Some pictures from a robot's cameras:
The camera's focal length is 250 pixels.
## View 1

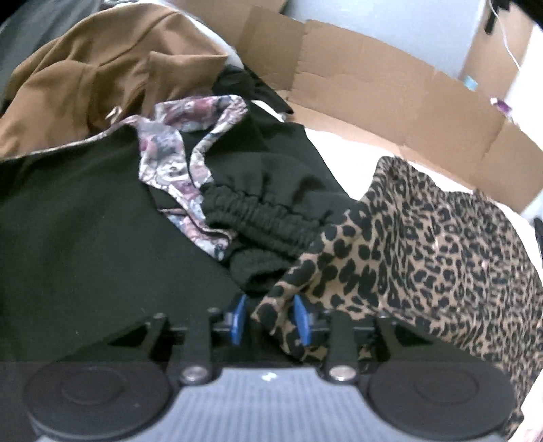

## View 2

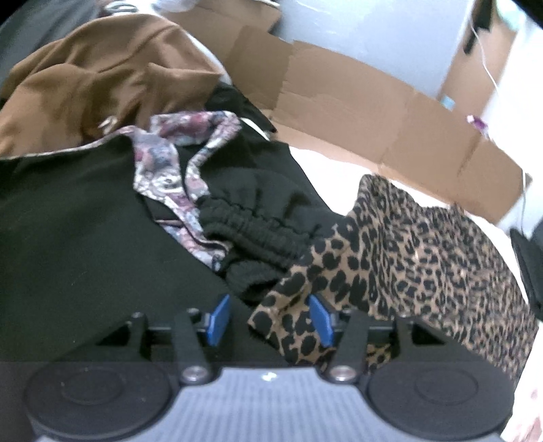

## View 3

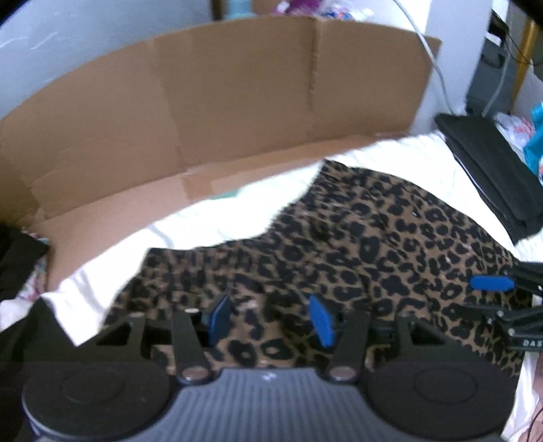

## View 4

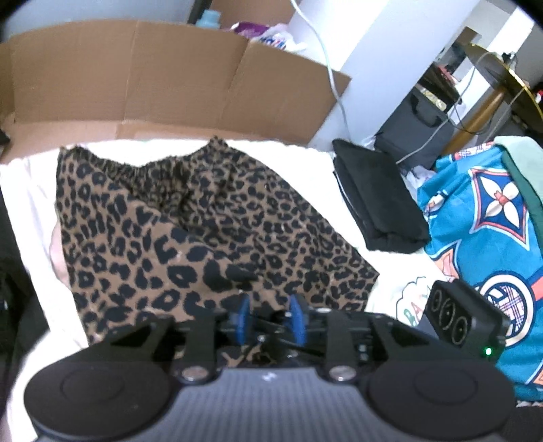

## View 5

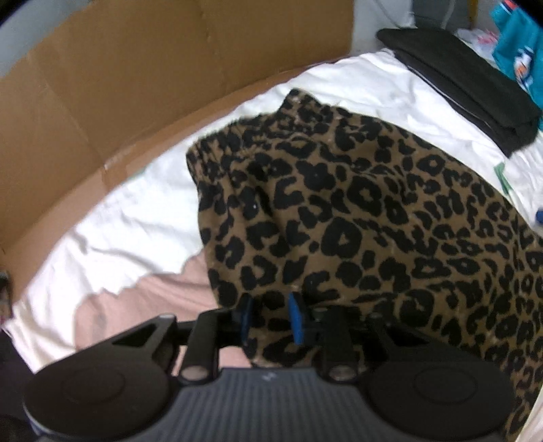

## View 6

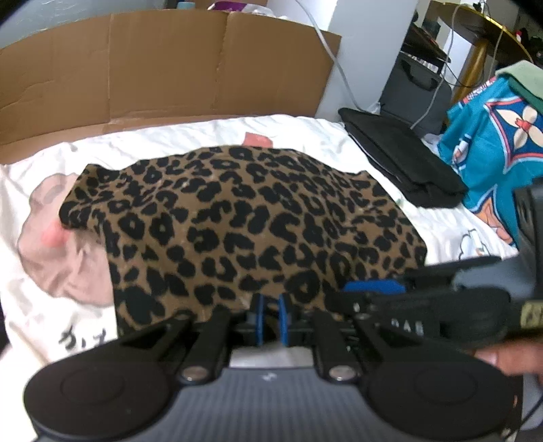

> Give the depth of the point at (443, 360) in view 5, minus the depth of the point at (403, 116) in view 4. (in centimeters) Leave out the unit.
-69
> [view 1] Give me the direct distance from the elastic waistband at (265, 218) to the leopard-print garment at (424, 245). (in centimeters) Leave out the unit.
24
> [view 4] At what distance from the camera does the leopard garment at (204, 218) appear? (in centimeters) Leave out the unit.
34
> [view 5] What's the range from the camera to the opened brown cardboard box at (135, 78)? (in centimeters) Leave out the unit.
23
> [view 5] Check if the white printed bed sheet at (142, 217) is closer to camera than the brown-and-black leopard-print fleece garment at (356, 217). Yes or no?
No.
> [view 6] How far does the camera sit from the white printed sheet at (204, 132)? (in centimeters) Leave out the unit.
36
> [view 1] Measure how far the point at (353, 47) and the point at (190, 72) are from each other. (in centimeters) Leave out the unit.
39
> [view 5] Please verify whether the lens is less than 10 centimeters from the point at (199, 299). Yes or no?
No.
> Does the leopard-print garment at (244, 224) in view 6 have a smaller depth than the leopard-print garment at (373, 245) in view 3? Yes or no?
Yes.
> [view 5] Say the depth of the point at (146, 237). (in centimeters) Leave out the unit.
21
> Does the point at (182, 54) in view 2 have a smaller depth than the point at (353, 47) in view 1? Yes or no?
Yes.
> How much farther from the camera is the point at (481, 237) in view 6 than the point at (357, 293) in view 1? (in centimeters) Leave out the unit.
17
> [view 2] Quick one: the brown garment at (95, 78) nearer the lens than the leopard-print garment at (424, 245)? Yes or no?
Yes.
